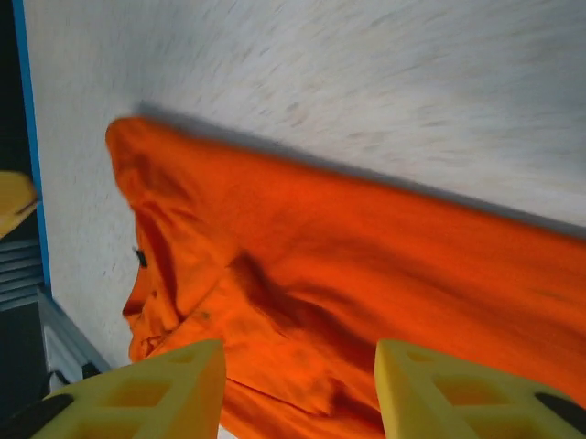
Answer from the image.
[request] My fingers vs the t-shirt at (366,265): how far apart, left to right?
[reply] 1.3 inches right or so.
[request] Does the TCP fall short of the t-shirt at (366,265) after 6.4 inches along its heading? Reply YES or NO.
[reply] NO.
